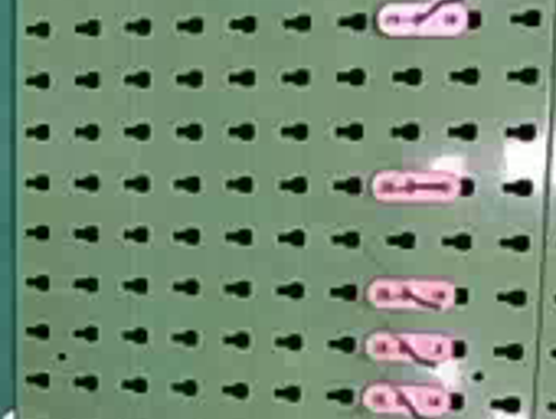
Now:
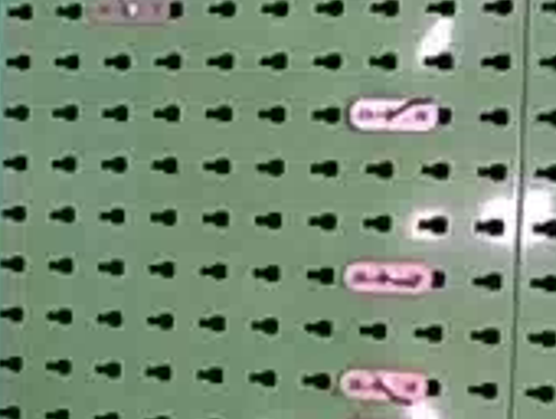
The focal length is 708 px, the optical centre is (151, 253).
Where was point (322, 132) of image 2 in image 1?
[348, 40]
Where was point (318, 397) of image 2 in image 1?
[346, 308]
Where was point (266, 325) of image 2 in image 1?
[293, 237]
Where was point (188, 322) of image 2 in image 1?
[214, 236]
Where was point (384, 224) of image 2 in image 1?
[412, 132]
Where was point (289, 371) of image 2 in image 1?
[317, 283]
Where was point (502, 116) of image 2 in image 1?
[533, 17]
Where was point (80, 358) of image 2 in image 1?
[107, 275]
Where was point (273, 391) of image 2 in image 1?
[300, 303]
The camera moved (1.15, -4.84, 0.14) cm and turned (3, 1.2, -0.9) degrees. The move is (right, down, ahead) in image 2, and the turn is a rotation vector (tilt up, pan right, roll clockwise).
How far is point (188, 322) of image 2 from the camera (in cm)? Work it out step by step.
Match in image 1: (214, 236)
Lens distortion: small
With the camera's turn undone = (214, 236) rotated by (-3, -1.2, 0.9) degrees = (199, 274)
Parallax in y = 274 − 322 = -48 px
Pixels from centre = 274 − 253 = 21 px
Depth = (focal length × move down − pixels from centre × move ahead) ÷ parallax = (708 × (-4.84) − 21 × 0.14) ÷ (-48) = (-3426.72 − 2.94) ÷ (-48) = -3429.66 ÷ (-48) = 71.5 cm
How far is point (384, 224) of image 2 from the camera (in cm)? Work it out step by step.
Match in image 1: (412, 132)
Lens distortion: small
With the camera's turn undone = (412, 132) rotated by (-3, -1.2, 0.9) degrees = (395, 175)
Parallax in y = 175 − 224 = -49 px
Pixels from centre = 175 − 253 = -78 px
Depth = (focal length × move down − pixels from centre × move ahead) ÷ parallax = (708 × (-4.84) − (-78) × 0.14) ÷ (-49) = (-3426.72 − (-10.92)) ÷ (-49) = -3415.8 ÷ (-49) = 69.7 cm
